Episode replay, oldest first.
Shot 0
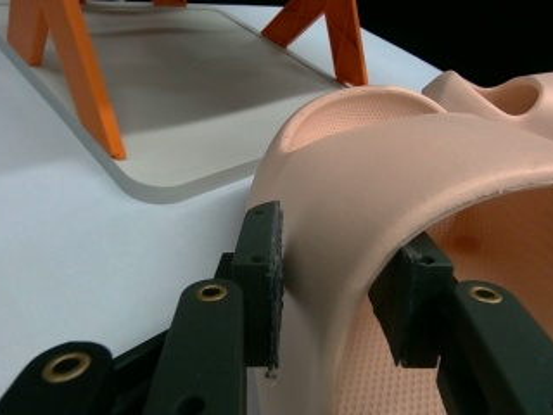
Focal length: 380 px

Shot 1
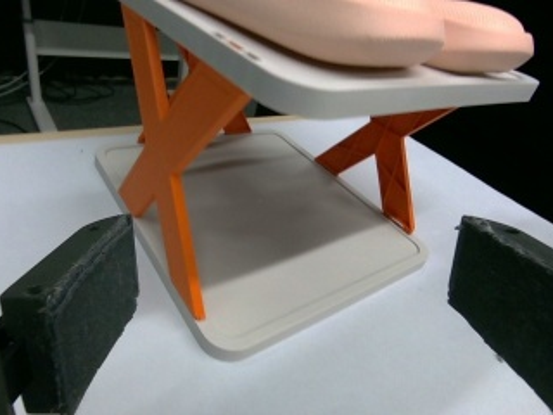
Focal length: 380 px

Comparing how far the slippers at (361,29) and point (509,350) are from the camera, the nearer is point (509,350).
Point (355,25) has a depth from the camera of 15.5 centimeters.
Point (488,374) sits 27.5 centimeters from the camera.
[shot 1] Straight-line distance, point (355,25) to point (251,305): 18.3 centimeters.
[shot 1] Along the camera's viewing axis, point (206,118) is 18.3 centimeters out.
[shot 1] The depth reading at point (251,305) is 25.9 centimeters.
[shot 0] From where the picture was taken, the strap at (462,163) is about 8.4 centimeters away.
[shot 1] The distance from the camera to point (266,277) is 28.4 centimeters.
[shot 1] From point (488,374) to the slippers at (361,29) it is 25.6 centimeters.
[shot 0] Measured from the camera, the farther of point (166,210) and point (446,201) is point (166,210).
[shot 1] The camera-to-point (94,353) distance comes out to 7.3 centimeters.
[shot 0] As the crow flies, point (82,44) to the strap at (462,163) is 18.0 centimeters.
